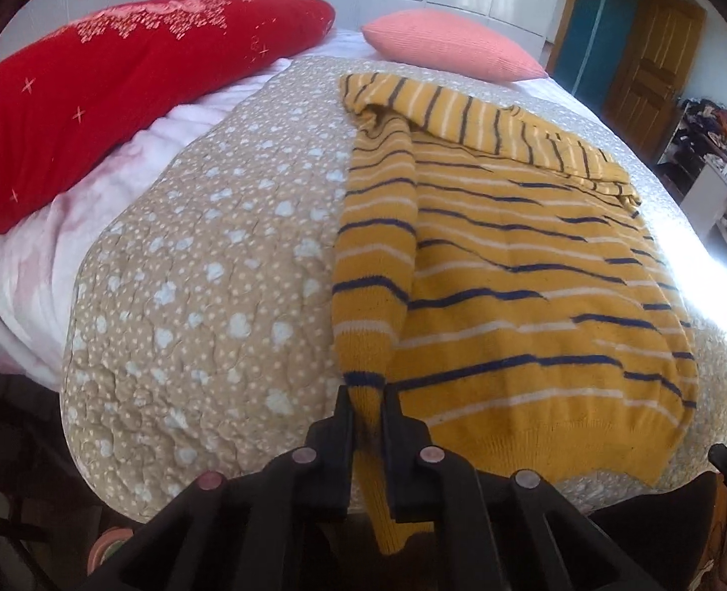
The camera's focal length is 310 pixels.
Operator: Find the depth of the point at 215,303. Answer in metres. Number only.
Robot: 0.162
Operator: Depth to the point at 133,200, please. Answer in metres. Number only.
Robot: 0.226
Operator: Can you measure the dotted beige quilt near 194,279 to the point at 477,249? Answer in metres. Number only.
Robot: 0.175
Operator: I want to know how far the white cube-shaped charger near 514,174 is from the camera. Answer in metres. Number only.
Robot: can't see any white cube-shaped charger
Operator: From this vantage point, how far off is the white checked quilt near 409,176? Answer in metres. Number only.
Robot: not in view
